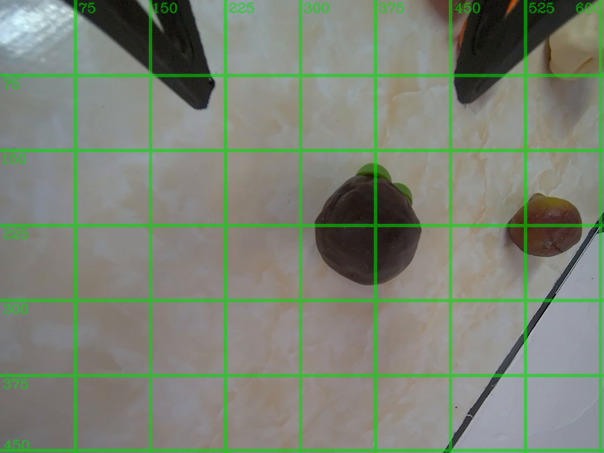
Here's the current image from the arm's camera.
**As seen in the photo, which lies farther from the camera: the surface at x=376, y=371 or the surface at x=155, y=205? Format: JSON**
{"value": "surface at x=376, y=371"}

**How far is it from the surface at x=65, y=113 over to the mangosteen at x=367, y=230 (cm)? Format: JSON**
{"value_cm": 15.7}

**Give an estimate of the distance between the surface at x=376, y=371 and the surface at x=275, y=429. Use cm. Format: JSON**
{"value_cm": 8.7}

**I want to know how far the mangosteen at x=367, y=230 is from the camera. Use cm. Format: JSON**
{"value_cm": 12.8}

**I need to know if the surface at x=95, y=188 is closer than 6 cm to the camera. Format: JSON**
{"value": false}

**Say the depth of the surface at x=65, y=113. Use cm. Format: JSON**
{"value_cm": 14.2}

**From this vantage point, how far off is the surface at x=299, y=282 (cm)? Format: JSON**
{"value_cm": 17.7}

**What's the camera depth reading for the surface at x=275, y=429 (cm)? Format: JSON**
{"value_cm": 18.0}

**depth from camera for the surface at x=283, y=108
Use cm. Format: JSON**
{"value_cm": 16.6}

